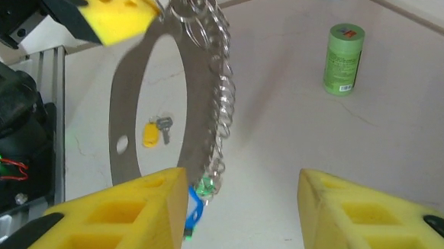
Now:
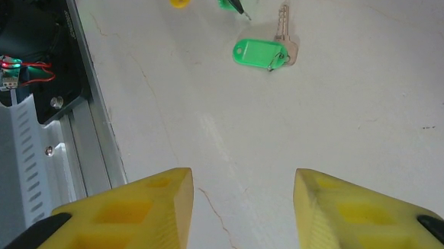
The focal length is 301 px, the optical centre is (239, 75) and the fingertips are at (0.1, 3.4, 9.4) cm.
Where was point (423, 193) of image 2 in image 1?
out of view
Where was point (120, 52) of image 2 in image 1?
[92, 168]
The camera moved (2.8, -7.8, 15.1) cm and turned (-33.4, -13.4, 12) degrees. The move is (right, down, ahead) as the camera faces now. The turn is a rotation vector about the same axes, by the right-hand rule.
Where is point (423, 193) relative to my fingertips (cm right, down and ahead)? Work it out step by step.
Match in image 1: out of view, so can't triangulate
Depth by eye ≈ 18.0 cm
Right of the camera ≈ 11.1 cm
Down from the camera ≈ 7.2 cm
Offset = (right, down, depth) - fingertips = (11.1, 7.2, 18.0) - (0.1, 3.4, 9.4) = (11.0, 3.8, 8.6) cm
Between the fingers? no
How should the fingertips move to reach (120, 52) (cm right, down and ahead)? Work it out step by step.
Match in image 1: (92, 168)
Lens distortion: small
With the camera's turn undone = (92, 168) rotated by (33.4, 13.4, -12) degrees = (177, 7)
Shift in x = 177 - 120 = 57 px
Pixels from centre = 177 - 239 = -62 px
Depth = (focal length × move right - pixels from centre × move ahead) / shift = (301 × 2.8 - (-62) × 15.1) / 57 = (842.8 - (-936.2)) / 57 = 1779 / 57 = 31.2 cm
Right of the camera ≈ -12.5 cm
Down from the camera ≈ -2.4 cm
Offset = (right, down, depth) - fingertips = (-12.5, -2.4, 31.2) - (0.1, 3.4, 9.4) = (-12.6, -5.8, 21.8) cm
Between the fingers? no
